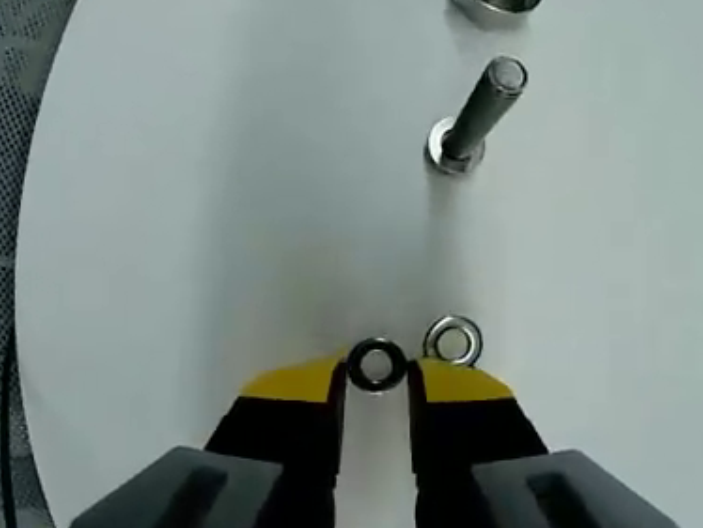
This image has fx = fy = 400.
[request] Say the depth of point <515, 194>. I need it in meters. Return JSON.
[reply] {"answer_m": 0.130}
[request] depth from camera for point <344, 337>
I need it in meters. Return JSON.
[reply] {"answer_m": 0.132}
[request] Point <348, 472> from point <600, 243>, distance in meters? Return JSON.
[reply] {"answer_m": 0.124}
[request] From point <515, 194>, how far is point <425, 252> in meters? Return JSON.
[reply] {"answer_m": 0.038}
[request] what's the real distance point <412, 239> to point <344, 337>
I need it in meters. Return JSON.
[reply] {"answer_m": 0.040}
